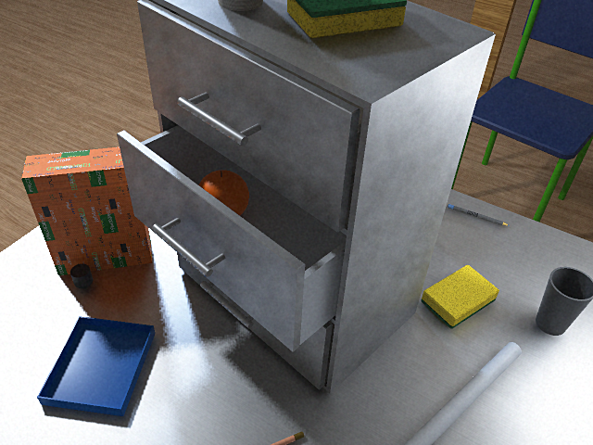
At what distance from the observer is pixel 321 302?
674 millimetres

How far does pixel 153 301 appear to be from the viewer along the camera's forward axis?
94.4 cm

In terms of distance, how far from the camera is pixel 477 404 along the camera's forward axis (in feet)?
2.708

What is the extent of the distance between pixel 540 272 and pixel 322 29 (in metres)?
0.673

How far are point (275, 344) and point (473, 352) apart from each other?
0.315 m

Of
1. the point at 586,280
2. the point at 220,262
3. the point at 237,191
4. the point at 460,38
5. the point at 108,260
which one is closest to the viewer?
the point at 460,38

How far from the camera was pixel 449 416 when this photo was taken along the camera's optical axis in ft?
2.572

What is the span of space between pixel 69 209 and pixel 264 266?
421 millimetres

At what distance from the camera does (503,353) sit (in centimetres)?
86.3

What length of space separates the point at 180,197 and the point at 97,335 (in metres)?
0.329

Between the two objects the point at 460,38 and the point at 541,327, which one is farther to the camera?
the point at 541,327

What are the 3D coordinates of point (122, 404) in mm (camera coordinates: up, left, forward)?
(-254, 243, 784)

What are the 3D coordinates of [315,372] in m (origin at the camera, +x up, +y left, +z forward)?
(-0.214, -0.027, 0.803)

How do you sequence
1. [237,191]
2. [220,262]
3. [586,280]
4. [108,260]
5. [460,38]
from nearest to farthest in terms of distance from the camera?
1. [460,38]
2. [220,262]
3. [237,191]
4. [586,280]
5. [108,260]

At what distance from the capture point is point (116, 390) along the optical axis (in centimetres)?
81.8

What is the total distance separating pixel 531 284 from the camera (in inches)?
39.48

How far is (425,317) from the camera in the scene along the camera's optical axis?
3.083ft

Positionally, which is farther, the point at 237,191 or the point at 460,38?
the point at 237,191

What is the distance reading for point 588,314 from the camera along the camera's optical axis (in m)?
0.956

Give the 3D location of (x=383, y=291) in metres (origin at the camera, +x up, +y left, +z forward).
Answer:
(-0.095, -0.119, 0.772)

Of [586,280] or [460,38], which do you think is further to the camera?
[586,280]

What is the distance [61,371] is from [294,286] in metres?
0.448

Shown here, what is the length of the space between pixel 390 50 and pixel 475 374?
531mm
